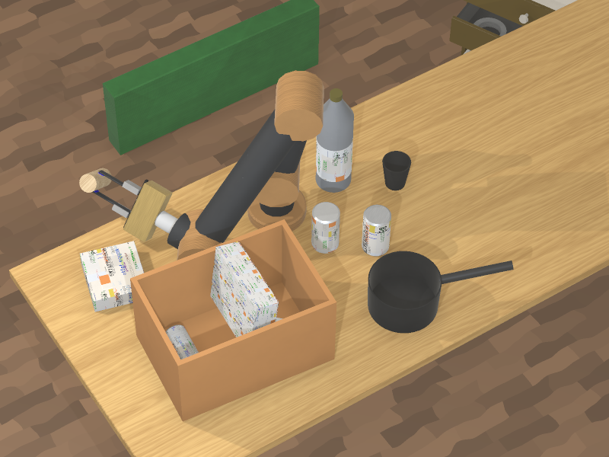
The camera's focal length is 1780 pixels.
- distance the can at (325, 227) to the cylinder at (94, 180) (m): 0.56
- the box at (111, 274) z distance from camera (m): 4.16
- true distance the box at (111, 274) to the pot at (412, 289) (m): 0.71
